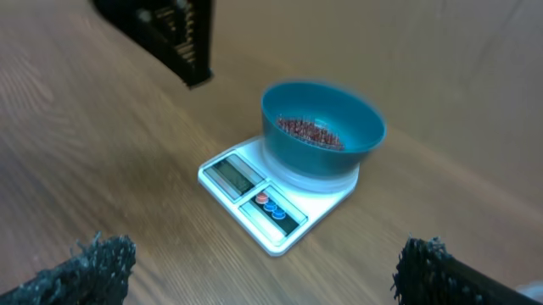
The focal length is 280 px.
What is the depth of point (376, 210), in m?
0.386
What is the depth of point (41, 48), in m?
0.570
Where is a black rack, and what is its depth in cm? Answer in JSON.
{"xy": [166, 24], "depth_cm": 16.5}
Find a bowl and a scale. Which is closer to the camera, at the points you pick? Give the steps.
Bowl: at (299, 98), depth ≈ 43.1 cm
Scale: at (277, 200), depth ≈ 34.0 cm
Depths: 34.0 < 43.1
Closer: scale
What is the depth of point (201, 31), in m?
0.174
